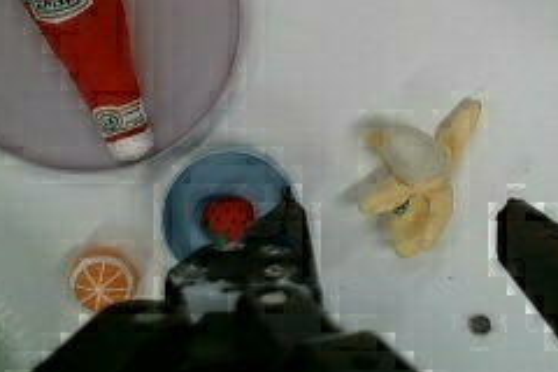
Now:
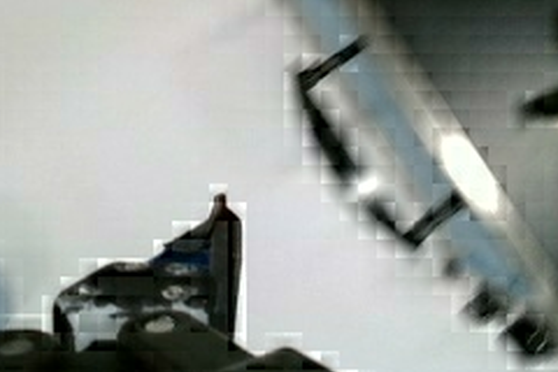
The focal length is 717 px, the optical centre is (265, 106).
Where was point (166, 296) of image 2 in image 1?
on the gripper
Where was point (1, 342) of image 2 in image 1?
on the gripper
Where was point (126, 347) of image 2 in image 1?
on the gripper
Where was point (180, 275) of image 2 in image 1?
on the gripper
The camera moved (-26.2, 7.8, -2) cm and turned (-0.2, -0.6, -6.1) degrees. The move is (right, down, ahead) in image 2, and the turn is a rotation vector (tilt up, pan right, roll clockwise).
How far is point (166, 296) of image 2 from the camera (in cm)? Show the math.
Match in image 1: it moves with the camera, so can't triangulate
Estimated depth ≈ 11.8 cm
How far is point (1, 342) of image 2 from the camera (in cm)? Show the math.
Match in image 1: it moves with the camera, so can't triangulate
Estimated depth ≈ 9.6 cm
